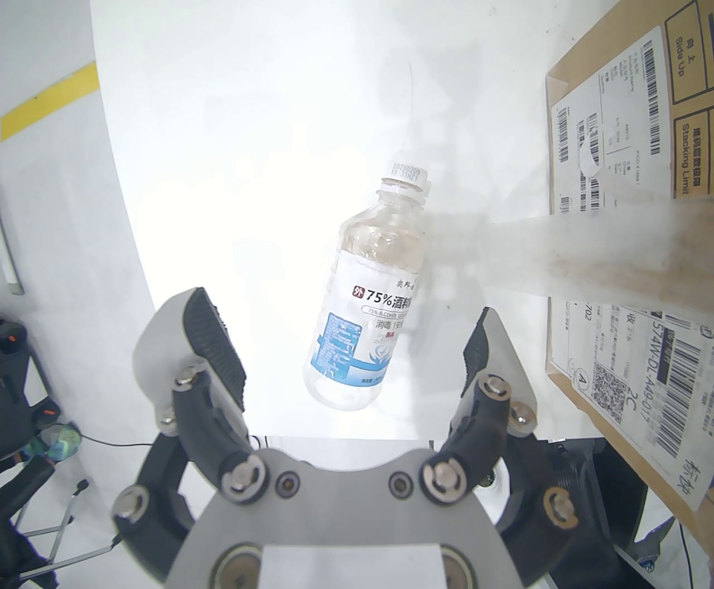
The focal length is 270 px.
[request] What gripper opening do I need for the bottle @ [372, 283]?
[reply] 5.8 cm
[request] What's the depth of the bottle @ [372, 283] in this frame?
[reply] 16.9 cm
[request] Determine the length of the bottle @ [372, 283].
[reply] 17.3 cm
